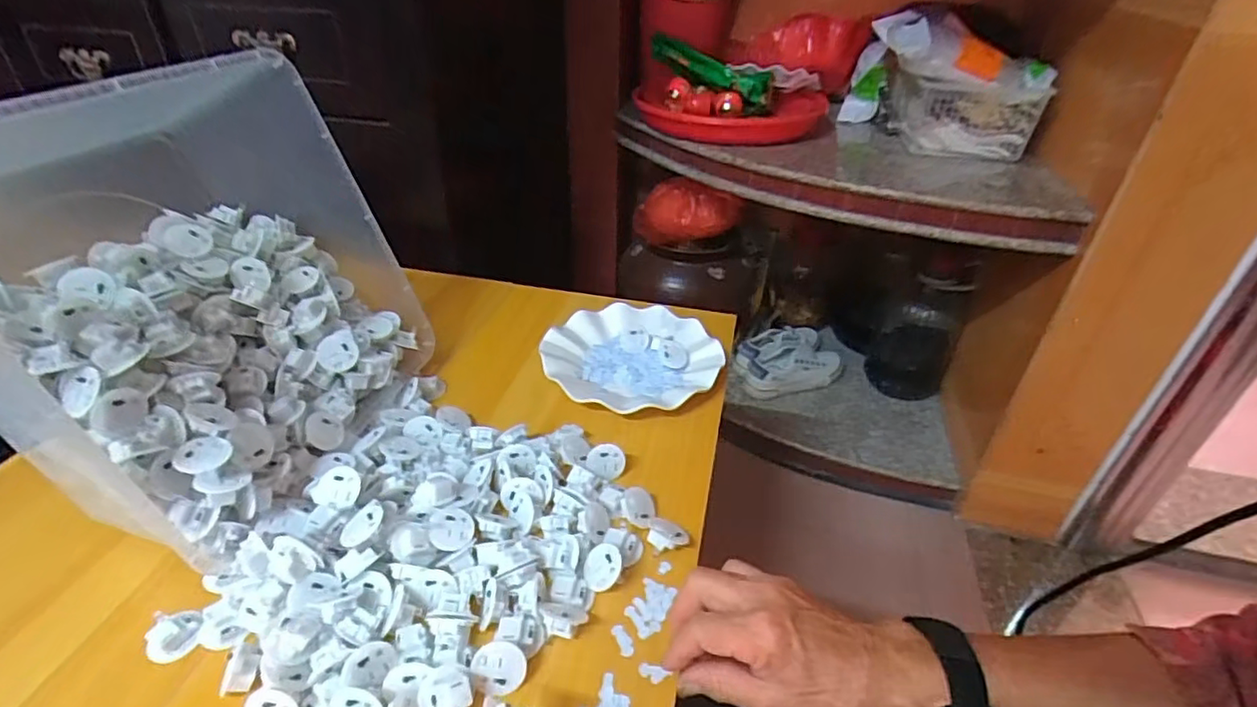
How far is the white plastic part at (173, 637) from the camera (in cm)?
38.4
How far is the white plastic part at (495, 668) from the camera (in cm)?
37.7
